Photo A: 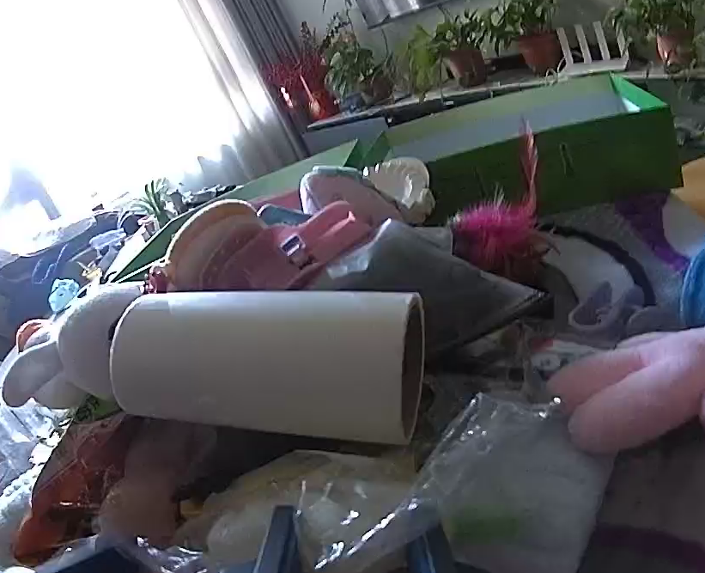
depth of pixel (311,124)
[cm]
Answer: Roughly 271.0 cm.
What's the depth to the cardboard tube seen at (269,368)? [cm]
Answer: Roughly 14.4 cm.
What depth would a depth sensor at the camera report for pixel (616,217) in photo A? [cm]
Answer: Roughly 35.1 cm.
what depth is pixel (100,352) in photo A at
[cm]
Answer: Roughly 21.6 cm.
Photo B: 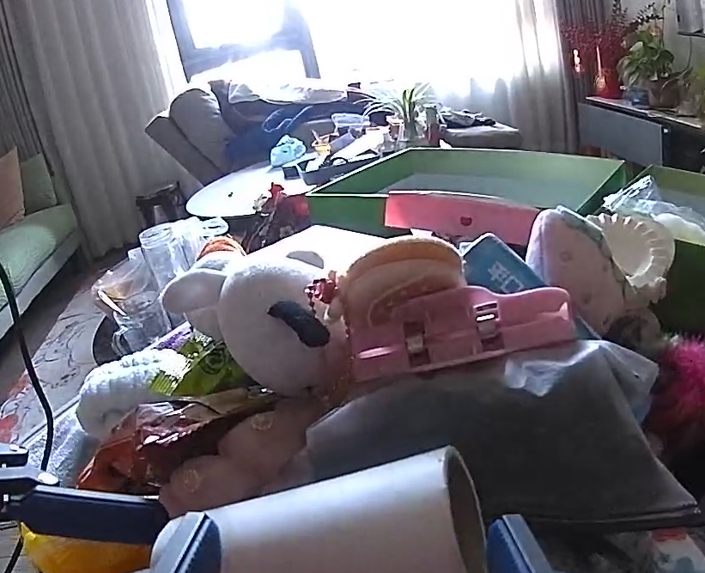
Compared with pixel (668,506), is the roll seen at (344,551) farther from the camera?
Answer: No.
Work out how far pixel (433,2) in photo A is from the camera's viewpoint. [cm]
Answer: Roughly 190.8 cm.
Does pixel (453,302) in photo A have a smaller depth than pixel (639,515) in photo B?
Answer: No.
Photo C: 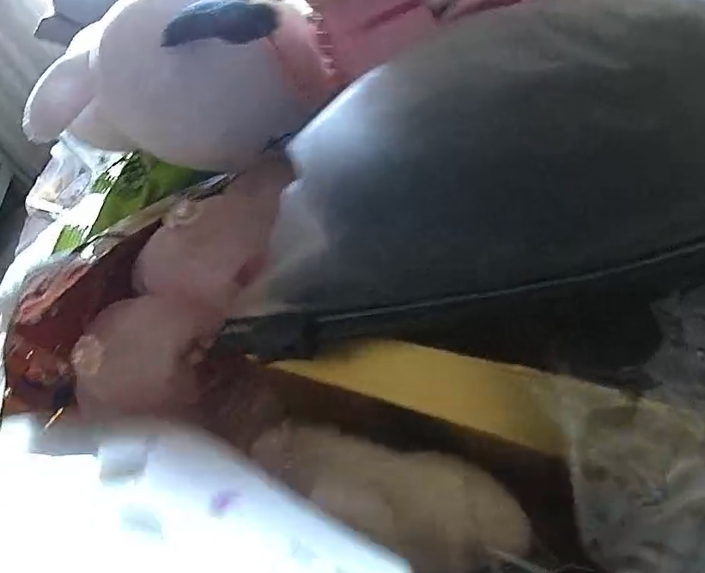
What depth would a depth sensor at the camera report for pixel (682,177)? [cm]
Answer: Roughly 6.7 cm.
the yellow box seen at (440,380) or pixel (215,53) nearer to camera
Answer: The yellow box seen at (440,380).
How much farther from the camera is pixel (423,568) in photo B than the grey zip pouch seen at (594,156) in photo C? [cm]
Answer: 4.1 cm.
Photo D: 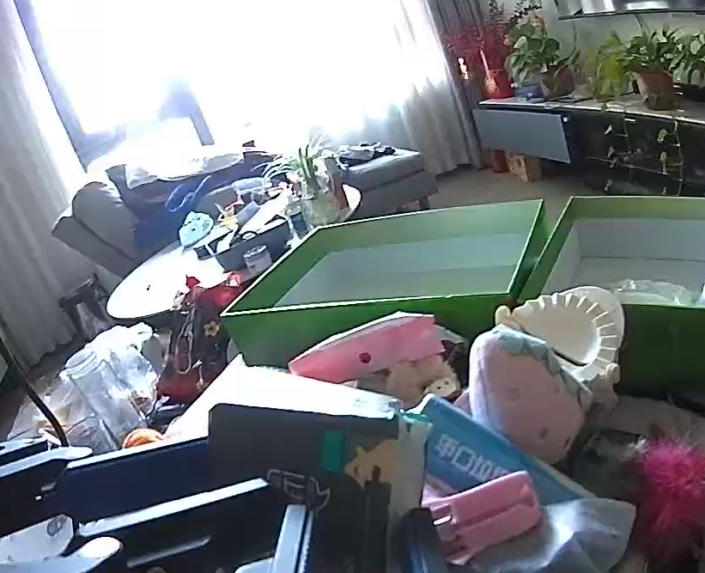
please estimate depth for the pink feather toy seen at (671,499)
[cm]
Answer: Roughly 18.0 cm.
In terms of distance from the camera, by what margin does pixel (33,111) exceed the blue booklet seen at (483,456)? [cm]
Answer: Roughly 193.3 cm.
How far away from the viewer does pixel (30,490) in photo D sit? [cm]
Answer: Roughly 12.4 cm.
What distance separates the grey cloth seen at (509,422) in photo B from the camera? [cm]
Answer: Roughly 16.0 cm.
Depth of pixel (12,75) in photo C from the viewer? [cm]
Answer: Roughly 202.4 cm.
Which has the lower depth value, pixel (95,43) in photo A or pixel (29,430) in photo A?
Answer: Pixel (29,430) in photo A.
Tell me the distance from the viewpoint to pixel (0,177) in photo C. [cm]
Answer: Roughly 212.1 cm.
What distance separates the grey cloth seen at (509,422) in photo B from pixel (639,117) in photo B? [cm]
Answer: Roughly 227.7 cm.
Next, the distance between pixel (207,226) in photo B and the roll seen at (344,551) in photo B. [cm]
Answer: Roughly 98.5 cm.
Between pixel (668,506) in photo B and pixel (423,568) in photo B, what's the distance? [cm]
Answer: Roughly 9.3 cm.
